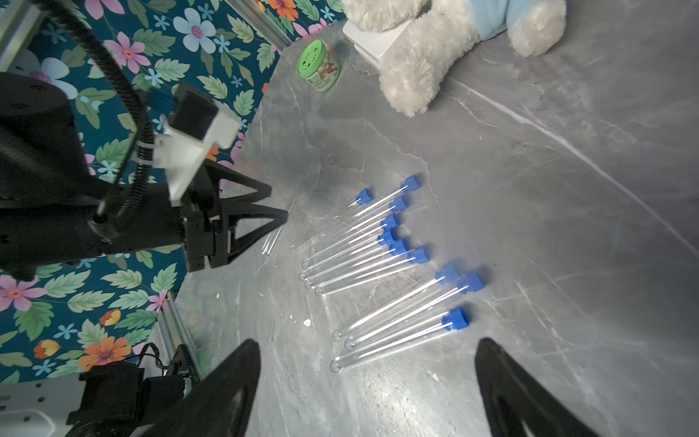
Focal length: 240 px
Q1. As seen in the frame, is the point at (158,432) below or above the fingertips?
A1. In the frame, the point at (158,432) is below the fingertips.

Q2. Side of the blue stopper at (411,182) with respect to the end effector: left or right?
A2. Hmm, right.

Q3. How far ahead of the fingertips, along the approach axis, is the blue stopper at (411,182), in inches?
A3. The blue stopper at (411,182) is 8.0 in ahead.

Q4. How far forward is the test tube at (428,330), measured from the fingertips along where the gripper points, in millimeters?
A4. That'd be 95 mm.

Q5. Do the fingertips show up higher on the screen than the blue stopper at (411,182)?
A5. No.

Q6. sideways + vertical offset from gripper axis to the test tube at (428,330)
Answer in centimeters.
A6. It's 6.1 cm to the right and 10.3 cm down in the gripper's frame.

